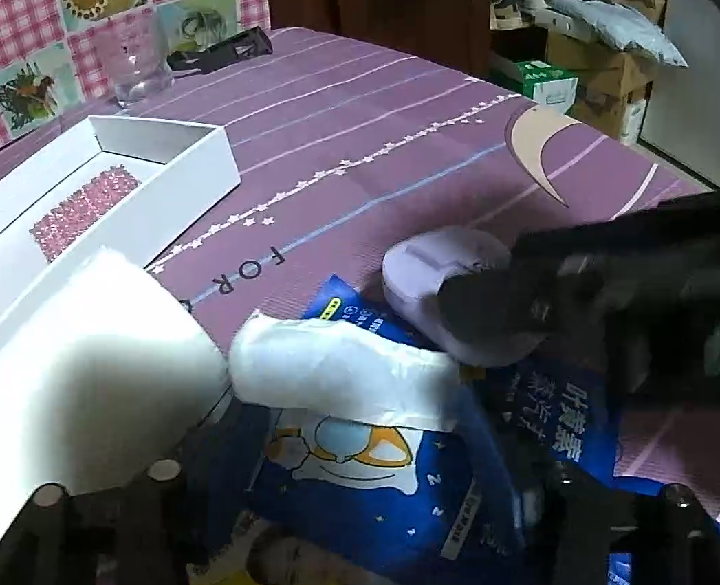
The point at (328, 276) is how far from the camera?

20.0 centimeters

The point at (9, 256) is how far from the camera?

23.5 centimeters

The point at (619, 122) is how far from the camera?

99.5 centimeters

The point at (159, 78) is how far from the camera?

39.5 centimeters

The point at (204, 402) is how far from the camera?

12.5 centimeters

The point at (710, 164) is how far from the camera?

105.5 centimeters

